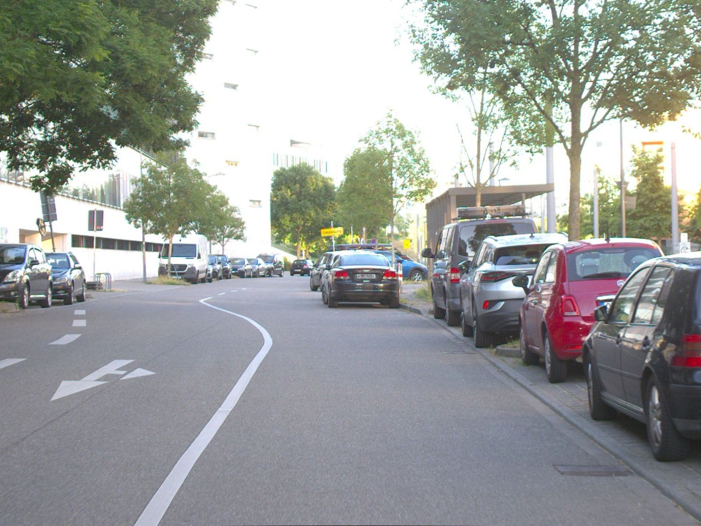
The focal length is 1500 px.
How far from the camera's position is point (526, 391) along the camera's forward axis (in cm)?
1584

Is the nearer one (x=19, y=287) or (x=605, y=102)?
(x=605, y=102)

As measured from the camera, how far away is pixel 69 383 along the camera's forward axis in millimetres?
15749

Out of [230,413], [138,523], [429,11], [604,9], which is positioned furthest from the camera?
[429,11]

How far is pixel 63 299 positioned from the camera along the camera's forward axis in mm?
38227

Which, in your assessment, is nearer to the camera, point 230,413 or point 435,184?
point 230,413

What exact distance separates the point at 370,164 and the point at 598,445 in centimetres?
4859

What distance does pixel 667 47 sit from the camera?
17757mm

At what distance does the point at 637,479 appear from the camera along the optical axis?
32.9 ft

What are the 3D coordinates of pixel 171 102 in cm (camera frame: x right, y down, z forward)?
(-415, -367, 3464)

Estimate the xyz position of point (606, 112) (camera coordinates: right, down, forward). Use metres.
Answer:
(3.44, -2.01, 20.24)

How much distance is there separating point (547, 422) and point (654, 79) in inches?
281

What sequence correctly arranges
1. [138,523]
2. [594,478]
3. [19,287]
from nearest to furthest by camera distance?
[138,523] < [594,478] < [19,287]

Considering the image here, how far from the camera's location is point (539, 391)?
15.8 metres

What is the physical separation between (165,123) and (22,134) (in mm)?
3163

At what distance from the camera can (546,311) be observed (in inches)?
672

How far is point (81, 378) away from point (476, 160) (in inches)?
727

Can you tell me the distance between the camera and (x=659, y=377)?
10.6 m

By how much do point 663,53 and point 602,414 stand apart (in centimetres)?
660

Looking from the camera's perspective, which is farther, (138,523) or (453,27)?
(453,27)

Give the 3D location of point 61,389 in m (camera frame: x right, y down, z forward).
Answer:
(-2.90, 1.27, 15.09)

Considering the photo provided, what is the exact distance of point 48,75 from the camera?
21.6 metres

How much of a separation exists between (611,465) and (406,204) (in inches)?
1978
